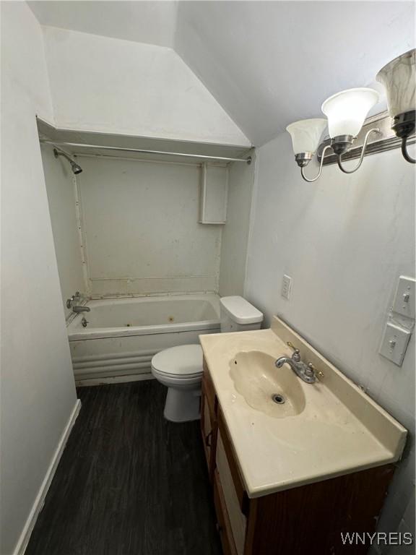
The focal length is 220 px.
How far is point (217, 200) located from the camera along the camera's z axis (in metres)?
2.42

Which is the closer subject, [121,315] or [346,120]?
[346,120]

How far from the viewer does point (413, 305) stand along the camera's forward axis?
64 centimetres

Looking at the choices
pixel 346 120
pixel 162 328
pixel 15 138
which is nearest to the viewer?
pixel 346 120

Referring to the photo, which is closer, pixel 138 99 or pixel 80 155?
pixel 138 99

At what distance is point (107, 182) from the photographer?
2.31m

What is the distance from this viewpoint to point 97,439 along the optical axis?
4.84 ft

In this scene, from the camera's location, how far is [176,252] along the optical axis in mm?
2674

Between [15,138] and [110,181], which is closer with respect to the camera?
[15,138]

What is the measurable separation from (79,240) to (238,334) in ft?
6.59

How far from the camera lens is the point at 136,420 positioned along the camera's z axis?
1.62 meters

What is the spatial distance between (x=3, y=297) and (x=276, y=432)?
1.15 meters

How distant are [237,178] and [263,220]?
749 mm

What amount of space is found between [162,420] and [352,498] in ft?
4.20

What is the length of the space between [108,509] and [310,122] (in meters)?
1.97

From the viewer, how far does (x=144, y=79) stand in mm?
1404

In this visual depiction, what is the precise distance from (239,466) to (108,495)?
1.03 m

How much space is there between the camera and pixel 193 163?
7.91 feet

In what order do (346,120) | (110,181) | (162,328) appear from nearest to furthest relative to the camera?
(346,120)
(162,328)
(110,181)

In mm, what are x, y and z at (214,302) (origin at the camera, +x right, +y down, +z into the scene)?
(73, 297, 2643)

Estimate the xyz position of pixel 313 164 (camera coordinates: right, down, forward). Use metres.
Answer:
(0.51, -0.54, 1.07)

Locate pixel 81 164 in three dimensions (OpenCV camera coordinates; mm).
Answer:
(-1262, -1132, 2217)

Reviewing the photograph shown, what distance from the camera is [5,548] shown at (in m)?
0.89
